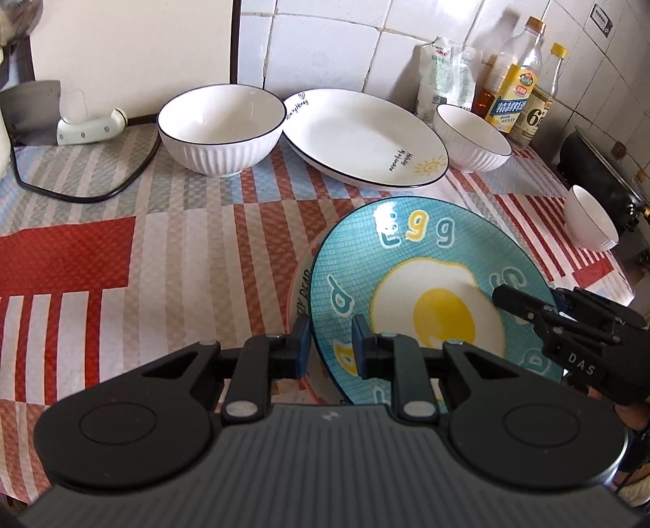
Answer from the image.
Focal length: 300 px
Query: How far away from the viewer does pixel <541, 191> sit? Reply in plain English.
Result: The image puts pixel <541, 191> at a depth of 0.425 m.
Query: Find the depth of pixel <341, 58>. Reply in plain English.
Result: The estimated depth of pixel <341, 58> from the camera is 0.363 m.
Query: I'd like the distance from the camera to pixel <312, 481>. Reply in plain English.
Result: Seen from the camera, pixel <312, 481> lies at a depth of 0.042 m.
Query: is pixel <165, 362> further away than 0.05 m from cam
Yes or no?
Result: yes
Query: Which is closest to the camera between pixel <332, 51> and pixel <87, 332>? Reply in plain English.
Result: Looking at pixel <332, 51> and pixel <87, 332>, the camera sits closer to pixel <87, 332>.
